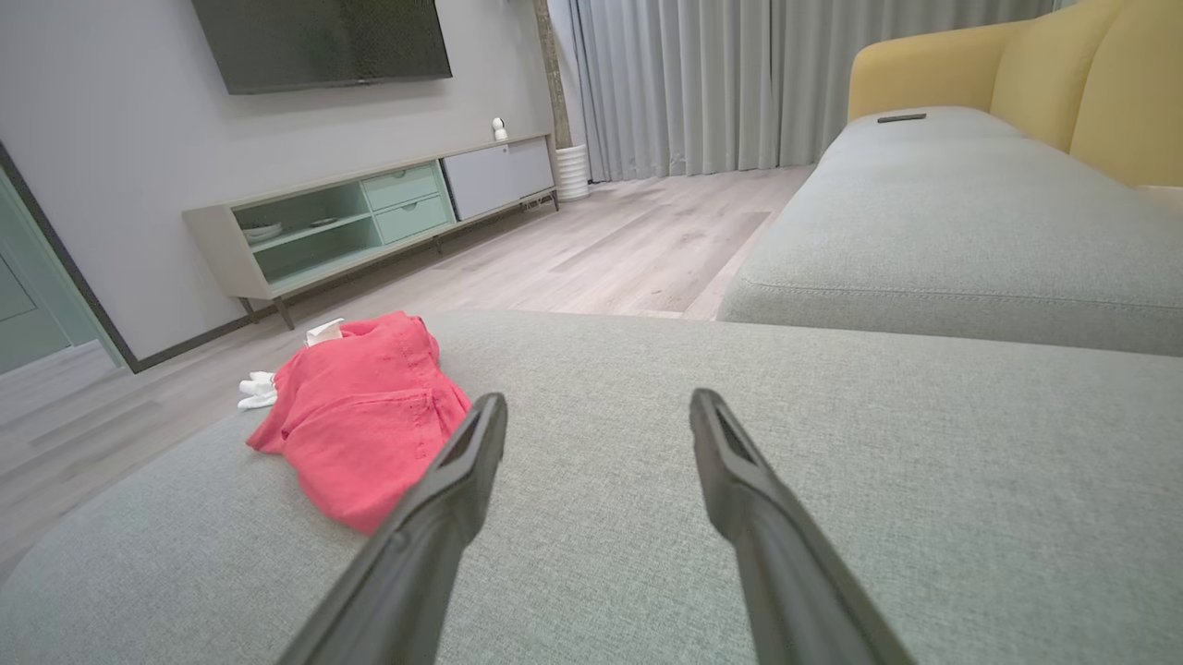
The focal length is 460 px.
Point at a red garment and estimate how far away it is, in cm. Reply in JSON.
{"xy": [367, 412], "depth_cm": 29.1}
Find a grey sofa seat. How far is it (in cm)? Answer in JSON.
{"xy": [975, 455], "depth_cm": 21.5}
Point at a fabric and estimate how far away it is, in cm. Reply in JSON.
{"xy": [1049, 52], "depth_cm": 121.5}
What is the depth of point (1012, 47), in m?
1.678
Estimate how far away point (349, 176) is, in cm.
187.0
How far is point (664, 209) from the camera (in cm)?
263.2
